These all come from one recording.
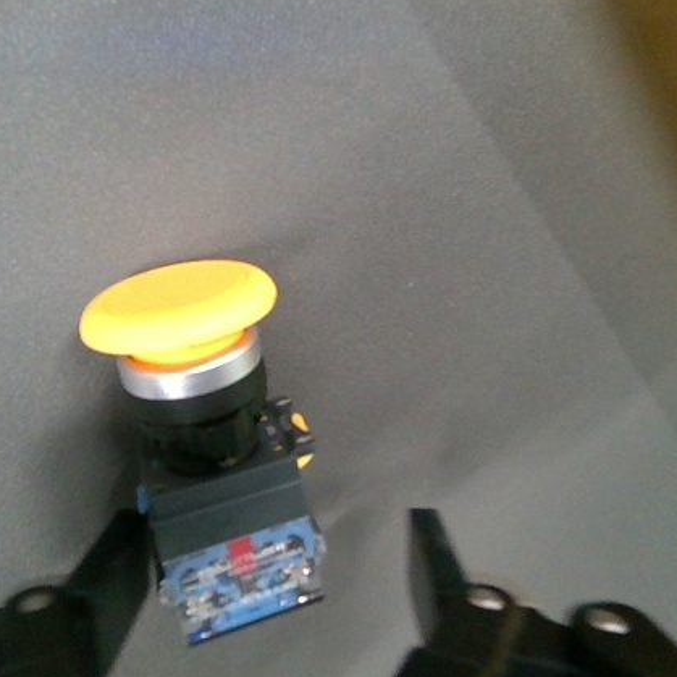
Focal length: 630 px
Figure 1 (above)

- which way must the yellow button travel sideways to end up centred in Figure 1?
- right
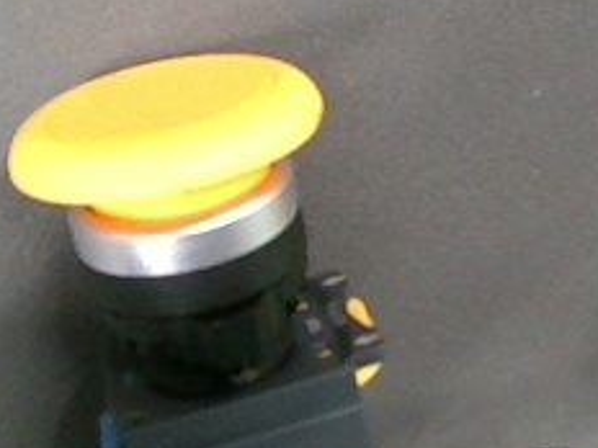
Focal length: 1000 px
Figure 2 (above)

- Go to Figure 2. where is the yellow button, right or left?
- left
